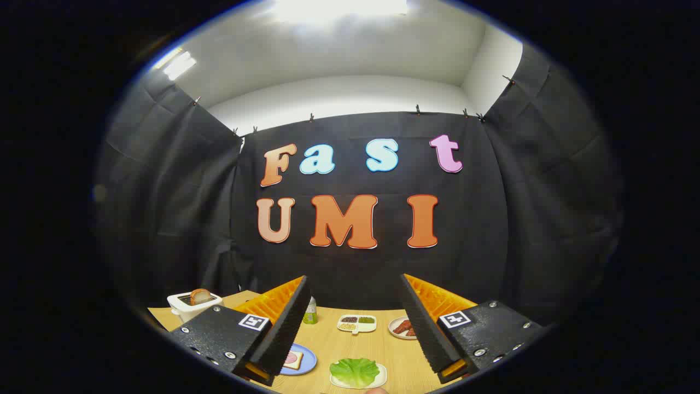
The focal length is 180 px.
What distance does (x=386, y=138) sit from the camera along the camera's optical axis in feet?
3.449

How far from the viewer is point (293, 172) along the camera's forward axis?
3.587 feet

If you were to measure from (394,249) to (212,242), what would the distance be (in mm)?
1204

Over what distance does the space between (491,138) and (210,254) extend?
2.218m

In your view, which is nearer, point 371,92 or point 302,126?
point 302,126

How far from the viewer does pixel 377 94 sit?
1.456m

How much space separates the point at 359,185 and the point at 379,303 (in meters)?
0.751

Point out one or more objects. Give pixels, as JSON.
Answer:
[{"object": "wooden table", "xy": [377, 344]}, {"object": "green bottle", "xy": [310, 311]}, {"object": "leafy greens", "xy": [354, 371]}, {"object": "small white tray", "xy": [381, 378]}, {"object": "white toaster", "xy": [189, 306]}, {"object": "blue plate", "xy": [306, 358]}]

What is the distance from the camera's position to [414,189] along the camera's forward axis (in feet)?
3.050

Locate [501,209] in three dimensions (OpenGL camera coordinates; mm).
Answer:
(870, -40, -805)

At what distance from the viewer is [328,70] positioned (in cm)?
157.9

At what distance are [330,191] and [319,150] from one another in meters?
0.345

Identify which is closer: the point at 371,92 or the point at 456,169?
the point at 456,169

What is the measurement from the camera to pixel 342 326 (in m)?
0.553

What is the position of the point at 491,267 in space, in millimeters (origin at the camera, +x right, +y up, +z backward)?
(772, -410, -734)

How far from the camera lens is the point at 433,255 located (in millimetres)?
830

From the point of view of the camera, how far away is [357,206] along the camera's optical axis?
3.102 feet
